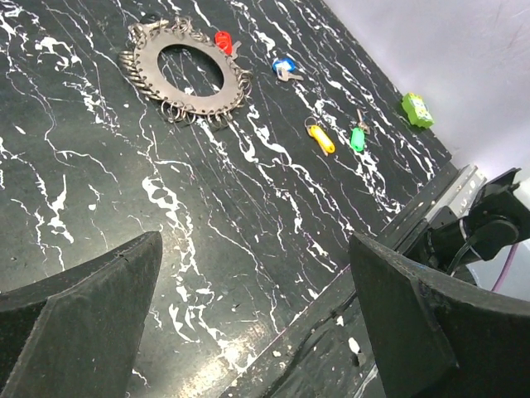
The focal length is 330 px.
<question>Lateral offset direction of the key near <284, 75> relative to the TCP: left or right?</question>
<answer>Right</answer>
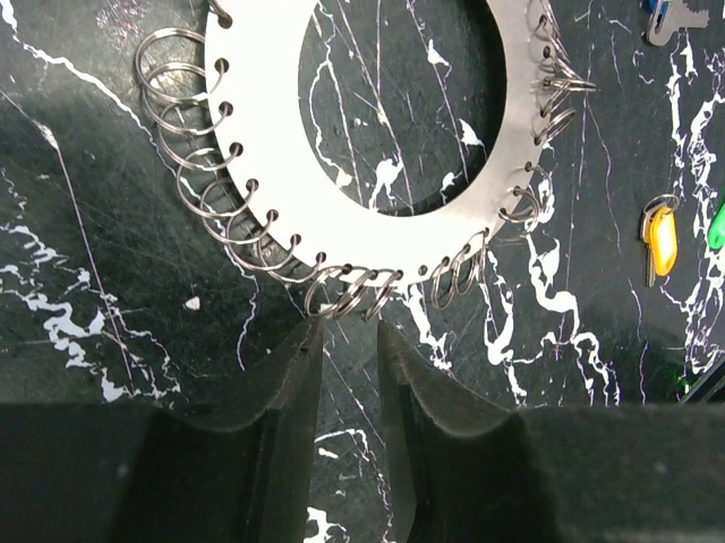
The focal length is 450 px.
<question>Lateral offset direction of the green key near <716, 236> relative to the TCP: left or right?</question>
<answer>Right</answer>
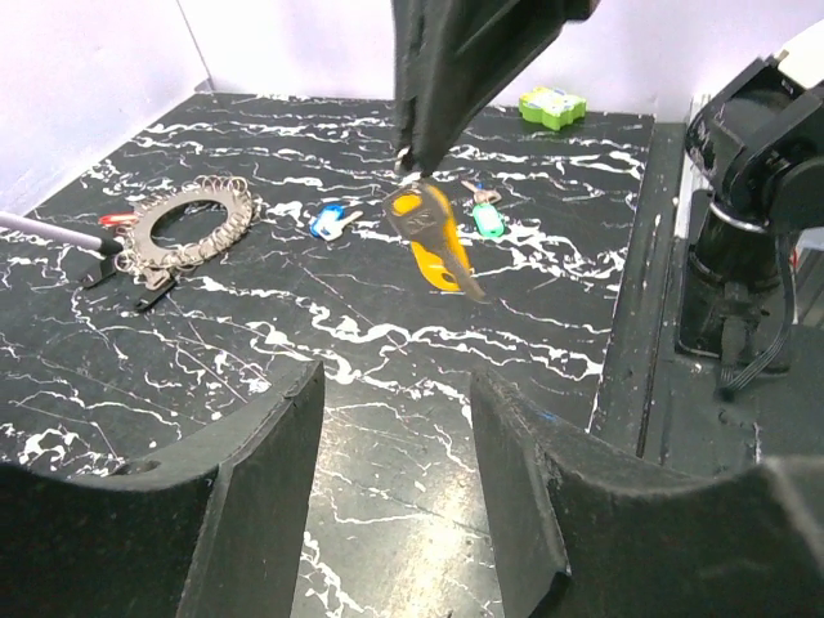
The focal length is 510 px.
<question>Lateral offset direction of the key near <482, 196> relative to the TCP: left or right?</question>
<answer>Right</answer>
